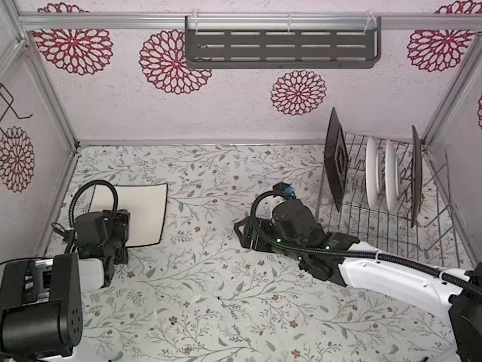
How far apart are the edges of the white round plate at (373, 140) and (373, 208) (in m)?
0.179
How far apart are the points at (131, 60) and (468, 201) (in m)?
1.048
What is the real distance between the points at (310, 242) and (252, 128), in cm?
65.0
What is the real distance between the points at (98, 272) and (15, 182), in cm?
44.8
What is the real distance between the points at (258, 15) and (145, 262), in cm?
68.5
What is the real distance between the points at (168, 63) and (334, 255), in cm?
71.9
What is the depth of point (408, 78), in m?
1.107
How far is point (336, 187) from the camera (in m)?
0.985
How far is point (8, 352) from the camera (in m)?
0.469
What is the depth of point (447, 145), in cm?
120.2
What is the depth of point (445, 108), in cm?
115.1
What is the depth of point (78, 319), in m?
0.508
